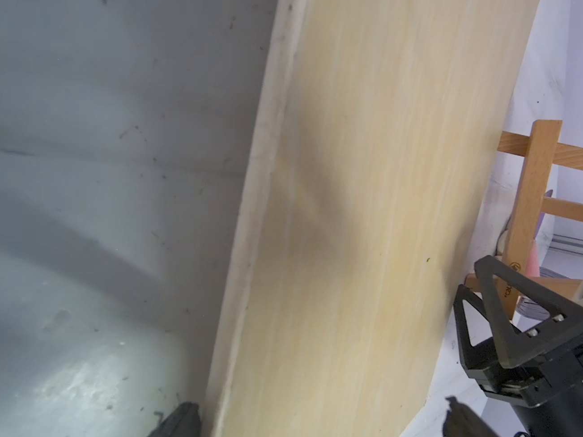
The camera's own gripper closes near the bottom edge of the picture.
**In the wrist camera image, what side-to-side and up-down translation aligns the tool tip with the board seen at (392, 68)? Tell me briefly.**
23 millimetres to the right and 94 millimetres up.

**How much more forward travel do the fingers need to be level with the board? Tell me briefly.**
The board: 69 millimetres.

